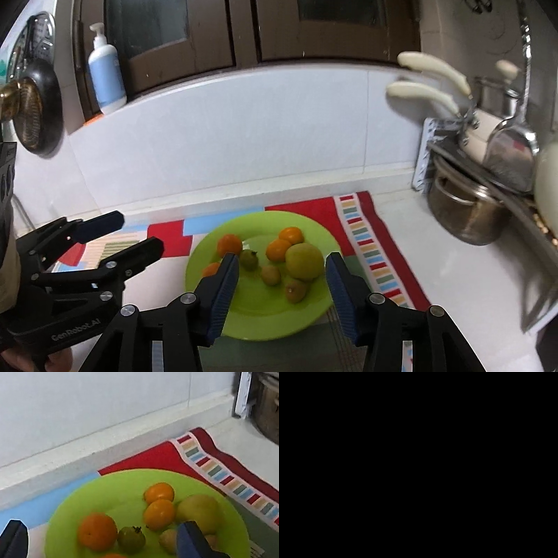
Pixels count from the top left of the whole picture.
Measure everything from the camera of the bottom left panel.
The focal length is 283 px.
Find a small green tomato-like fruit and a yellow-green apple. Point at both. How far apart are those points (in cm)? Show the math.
Small green tomato-like fruit: at (132, 538), depth ≈ 27.7 cm
Yellow-green apple: at (200, 511), depth ≈ 27.5 cm
Gap across the image ≈ 7.6 cm
Depth gap = 27.7 - 27.5 = 0.2 cm
Distance = sqrt(gap across the image^2 + depth gap^2) = sqrt(7.6^2 + 0.2^2) = 7.6 cm
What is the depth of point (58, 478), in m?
0.359
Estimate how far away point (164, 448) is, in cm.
41.6
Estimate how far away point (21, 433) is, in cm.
32.2
